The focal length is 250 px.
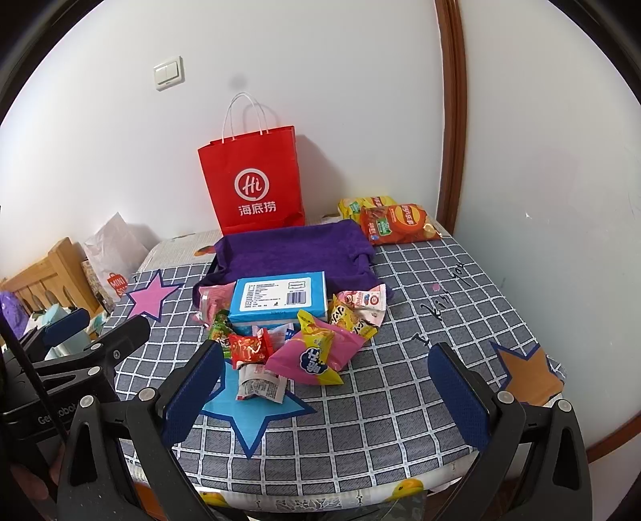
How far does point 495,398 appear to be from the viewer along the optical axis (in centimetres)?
6.2

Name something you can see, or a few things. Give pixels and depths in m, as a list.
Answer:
- pink-and-yellow pouch (317, 353): 0.292 m

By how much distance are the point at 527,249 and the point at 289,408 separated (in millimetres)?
602

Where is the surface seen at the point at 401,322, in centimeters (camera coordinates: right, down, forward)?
(12.8, 8.3, 39.4)

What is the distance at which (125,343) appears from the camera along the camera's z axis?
0.331ft

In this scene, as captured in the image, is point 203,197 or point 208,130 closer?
point 208,130

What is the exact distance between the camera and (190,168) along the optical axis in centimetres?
58.8

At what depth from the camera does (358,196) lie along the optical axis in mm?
726

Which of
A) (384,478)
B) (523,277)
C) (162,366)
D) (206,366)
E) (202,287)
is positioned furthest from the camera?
(523,277)

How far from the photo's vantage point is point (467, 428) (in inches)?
2.57

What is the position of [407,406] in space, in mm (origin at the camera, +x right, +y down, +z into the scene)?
(108, 177, 280)

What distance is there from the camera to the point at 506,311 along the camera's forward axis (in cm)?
37.4

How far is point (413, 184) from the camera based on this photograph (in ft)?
2.367

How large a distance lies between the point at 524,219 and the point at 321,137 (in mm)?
566

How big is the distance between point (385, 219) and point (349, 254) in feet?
0.442

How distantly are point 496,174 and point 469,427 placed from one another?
669mm

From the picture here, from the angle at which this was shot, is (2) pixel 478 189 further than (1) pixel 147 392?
Yes

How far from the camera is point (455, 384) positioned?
80 mm
